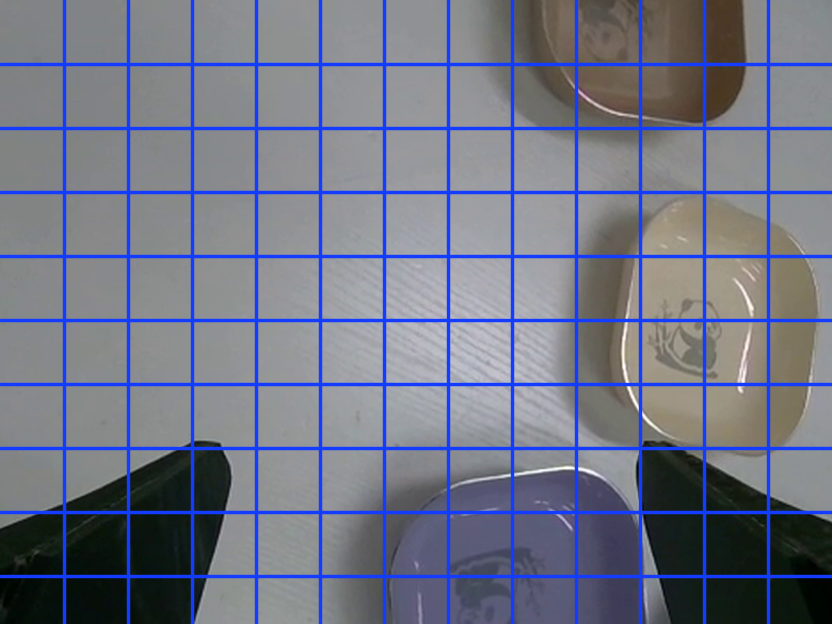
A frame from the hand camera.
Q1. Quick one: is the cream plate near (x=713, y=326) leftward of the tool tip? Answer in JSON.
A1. {"answer": false}

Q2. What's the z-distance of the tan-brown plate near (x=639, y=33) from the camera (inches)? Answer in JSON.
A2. {"answer_in": 16.9}

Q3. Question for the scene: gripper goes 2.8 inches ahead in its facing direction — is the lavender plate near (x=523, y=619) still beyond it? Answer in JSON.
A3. {"answer": false}

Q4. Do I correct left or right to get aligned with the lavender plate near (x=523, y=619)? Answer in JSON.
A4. {"answer": "right"}

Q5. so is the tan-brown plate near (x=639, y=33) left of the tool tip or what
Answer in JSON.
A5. {"answer": false}

